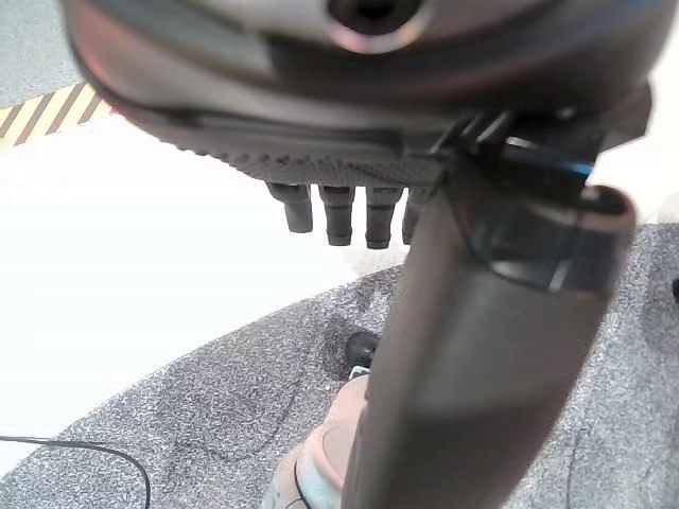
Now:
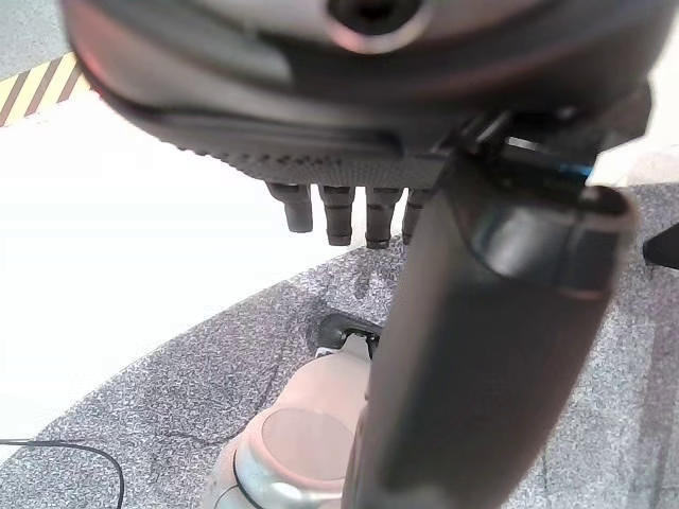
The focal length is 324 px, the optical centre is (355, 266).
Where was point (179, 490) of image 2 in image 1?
[195, 502]
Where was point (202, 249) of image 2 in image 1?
[237, 260]
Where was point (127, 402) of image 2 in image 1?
[151, 407]
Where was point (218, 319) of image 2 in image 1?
[247, 330]
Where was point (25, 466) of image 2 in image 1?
[43, 465]
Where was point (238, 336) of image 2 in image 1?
[265, 348]
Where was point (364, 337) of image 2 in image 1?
hidden
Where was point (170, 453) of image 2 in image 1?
[189, 462]
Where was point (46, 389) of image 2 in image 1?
[72, 389]
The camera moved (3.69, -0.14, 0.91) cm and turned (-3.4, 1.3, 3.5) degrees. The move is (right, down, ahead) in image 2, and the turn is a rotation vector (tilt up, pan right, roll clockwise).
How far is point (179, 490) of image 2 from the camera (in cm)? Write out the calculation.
Match in image 1: (195, 502)
Lens distortion: small
Corrected for the turn = (195, 502) rotated by (3.4, -1.3, -3.5) degrees = (206, 485)
Parallax in x = 206 - 179 = 27 px
Pixels from centre = 206 - 355 = -149 px
Depth = (focal length × move right - pixels from centre × move ahead) / parallax = (324 × 3.69 - (-149) × 0.91) / 27 = (1195.56 - (-135.59)) / 27 = 1331.15 / 27 = 49.3 cm
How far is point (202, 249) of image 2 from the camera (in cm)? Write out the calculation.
Match in image 1: (237, 260)
Lens distortion: small
Corrected for the turn = (237, 260) rotated by (3.4, -1.3, -3.5) degrees = (228, 248)
Parallax in x = 228 - 202 = 26 px
Pixels from centre = 228 - 355 = -127 px
Depth = (focal length × move right - pixels from centre × move ahead) / parallax = (324 × 3.69 - (-127) × 0.91) / 26 = (1195.56 - (-115.57)) / 26 = 1311.13 / 26 = 50.4 cm
